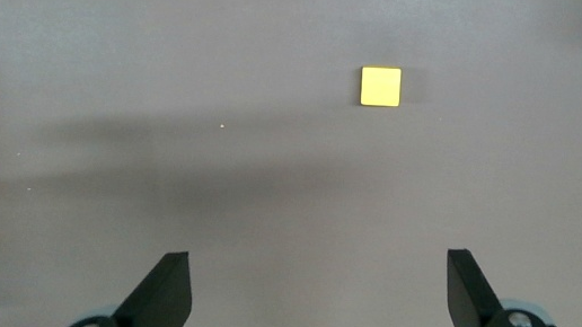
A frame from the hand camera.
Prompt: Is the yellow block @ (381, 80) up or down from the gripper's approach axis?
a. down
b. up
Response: b

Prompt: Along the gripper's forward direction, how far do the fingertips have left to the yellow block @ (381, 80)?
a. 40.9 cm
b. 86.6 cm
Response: a

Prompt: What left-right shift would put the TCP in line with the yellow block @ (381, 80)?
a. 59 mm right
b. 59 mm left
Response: a

